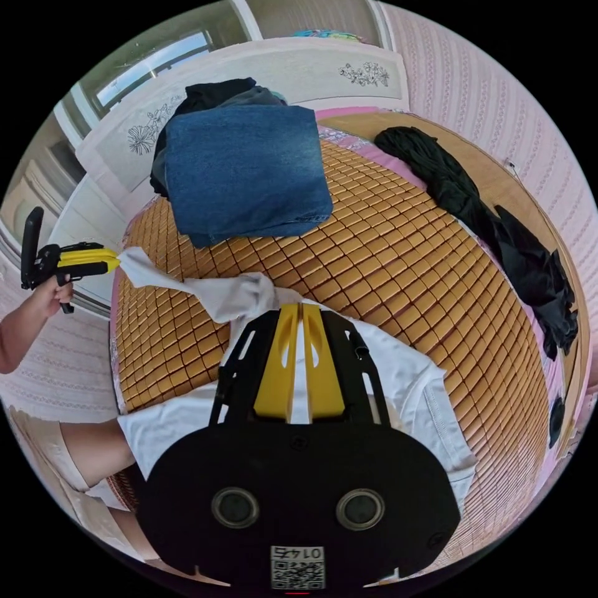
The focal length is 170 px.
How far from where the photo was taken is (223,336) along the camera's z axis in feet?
0.86

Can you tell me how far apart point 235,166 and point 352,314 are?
292 mm

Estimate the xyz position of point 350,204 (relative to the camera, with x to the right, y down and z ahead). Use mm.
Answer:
(105, -210, 326)

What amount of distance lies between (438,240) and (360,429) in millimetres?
372

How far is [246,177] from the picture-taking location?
22.9cm

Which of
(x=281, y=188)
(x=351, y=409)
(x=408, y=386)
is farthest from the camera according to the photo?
(x=281, y=188)

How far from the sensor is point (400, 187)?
32.7cm

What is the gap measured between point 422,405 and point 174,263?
554 mm

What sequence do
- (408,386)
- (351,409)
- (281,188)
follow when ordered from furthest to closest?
(281,188) → (408,386) → (351,409)

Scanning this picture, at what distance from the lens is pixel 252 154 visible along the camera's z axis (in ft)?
0.68

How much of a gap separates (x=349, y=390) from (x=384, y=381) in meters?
0.18

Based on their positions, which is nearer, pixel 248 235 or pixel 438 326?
pixel 438 326

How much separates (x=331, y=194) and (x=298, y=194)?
0.392ft

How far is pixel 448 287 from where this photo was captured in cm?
23.3

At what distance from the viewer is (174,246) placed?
0.38 m

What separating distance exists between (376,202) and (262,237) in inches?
9.95

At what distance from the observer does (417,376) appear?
0.19 metres

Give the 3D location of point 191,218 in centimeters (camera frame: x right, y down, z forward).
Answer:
(-20.4, -15.9, 26.7)

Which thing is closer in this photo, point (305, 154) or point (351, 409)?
point (351, 409)

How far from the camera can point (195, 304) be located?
0.30 meters

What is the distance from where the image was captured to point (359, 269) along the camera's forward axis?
26.9cm

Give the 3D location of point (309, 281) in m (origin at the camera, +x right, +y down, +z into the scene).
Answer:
(0.014, -0.034, 0.275)

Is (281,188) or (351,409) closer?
(351,409)
